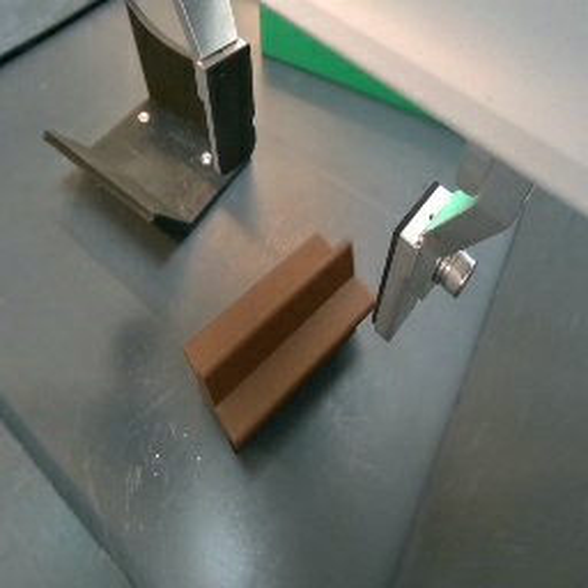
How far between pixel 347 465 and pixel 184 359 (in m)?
0.112

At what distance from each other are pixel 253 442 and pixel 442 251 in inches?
5.64

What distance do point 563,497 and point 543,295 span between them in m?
0.102

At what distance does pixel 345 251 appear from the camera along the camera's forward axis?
20.4 centimetres

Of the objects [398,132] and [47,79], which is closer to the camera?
[398,132]

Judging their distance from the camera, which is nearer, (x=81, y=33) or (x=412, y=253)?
(x=412, y=253)

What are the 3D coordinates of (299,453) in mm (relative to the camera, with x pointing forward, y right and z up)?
(205, 7, -69)

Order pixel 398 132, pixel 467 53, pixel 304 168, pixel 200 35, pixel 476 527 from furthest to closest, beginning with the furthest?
pixel 398 132 → pixel 304 168 → pixel 476 527 → pixel 200 35 → pixel 467 53

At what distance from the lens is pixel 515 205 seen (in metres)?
0.084

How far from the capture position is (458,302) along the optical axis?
0.250 metres

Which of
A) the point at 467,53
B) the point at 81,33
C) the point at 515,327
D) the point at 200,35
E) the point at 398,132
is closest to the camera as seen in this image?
the point at 467,53

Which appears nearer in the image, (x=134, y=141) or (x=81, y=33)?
(x=134, y=141)

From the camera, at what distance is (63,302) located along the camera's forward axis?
25.0 cm

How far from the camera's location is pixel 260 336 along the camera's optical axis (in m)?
0.185

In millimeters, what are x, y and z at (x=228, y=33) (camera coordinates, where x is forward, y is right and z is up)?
(141, -23, 77)

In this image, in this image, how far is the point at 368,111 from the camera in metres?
0.344

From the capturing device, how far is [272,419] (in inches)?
8.42

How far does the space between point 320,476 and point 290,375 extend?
0.049m

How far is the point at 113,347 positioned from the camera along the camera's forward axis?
0.235 metres

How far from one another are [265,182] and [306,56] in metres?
0.133

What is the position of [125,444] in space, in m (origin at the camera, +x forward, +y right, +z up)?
(0.208, -0.095, -0.066)

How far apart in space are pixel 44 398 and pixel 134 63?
285 mm

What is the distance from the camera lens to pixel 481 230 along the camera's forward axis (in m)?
0.092
